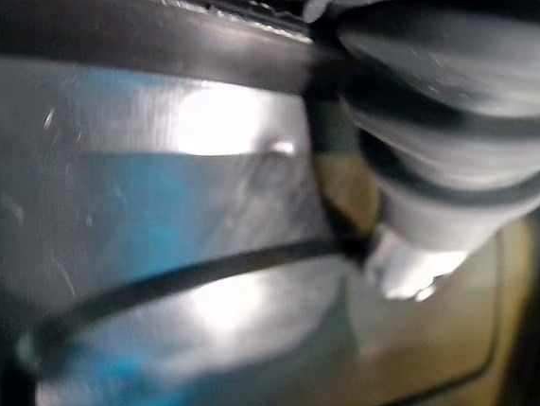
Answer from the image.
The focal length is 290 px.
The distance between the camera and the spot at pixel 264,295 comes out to 0.122 m.
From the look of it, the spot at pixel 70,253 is 0.098 m from the camera.
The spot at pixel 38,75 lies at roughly 0.086 m from the camera.
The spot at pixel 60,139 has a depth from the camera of 0.096 m.
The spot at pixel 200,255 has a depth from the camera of 0.103 m.
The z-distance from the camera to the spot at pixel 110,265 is 0.101 m.
